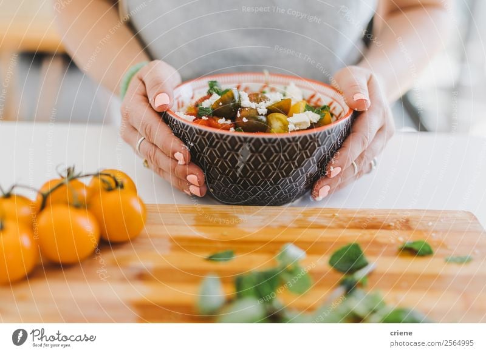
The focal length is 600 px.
[INFO] width (the orange tomato located at (67, 233)) (m): 0.043
